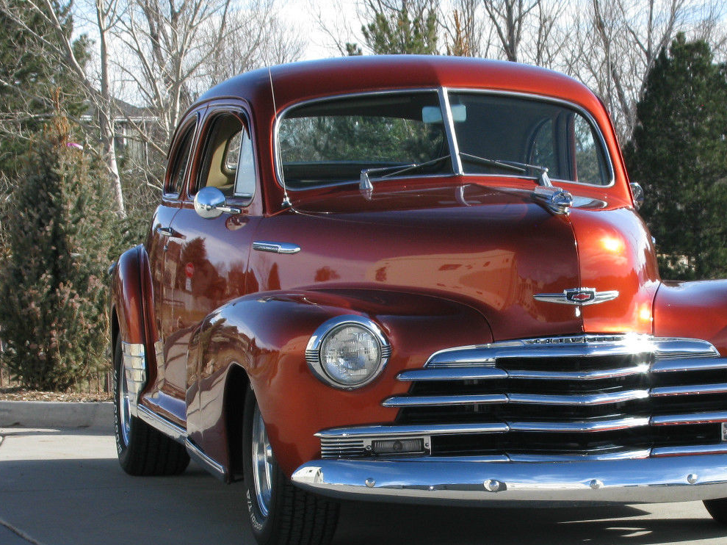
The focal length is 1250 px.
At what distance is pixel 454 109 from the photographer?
5791 millimetres

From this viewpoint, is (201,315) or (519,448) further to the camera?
(201,315)

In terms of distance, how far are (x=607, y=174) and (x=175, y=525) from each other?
2634mm

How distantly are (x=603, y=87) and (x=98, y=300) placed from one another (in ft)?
88.9

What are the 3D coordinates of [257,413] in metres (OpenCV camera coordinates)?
(-0.42, 0.56, 4.97)

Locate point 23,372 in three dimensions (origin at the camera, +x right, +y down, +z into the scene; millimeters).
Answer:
(-3054, 900, 11508)

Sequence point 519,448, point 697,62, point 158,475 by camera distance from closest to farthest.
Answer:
point 519,448, point 158,475, point 697,62

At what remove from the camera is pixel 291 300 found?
4.82 m

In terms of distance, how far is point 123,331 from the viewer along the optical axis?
728cm

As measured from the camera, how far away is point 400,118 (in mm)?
5794

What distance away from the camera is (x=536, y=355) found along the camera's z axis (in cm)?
450

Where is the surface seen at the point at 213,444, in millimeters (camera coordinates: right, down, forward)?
(-638, 730, 5367)

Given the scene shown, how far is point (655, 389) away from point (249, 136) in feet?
7.67

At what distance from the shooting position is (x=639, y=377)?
4.58m

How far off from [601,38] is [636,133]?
325 inches

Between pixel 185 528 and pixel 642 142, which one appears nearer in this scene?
pixel 185 528

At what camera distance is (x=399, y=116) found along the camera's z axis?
5795 mm

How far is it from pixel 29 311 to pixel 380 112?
20.9 ft

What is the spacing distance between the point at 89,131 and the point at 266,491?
2922cm

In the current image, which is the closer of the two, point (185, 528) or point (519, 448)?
point (519, 448)

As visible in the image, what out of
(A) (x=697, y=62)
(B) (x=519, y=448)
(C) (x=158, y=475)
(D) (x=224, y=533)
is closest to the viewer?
(B) (x=519, y=448)

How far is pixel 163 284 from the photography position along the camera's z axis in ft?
22.1

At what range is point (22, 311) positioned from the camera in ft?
37.2
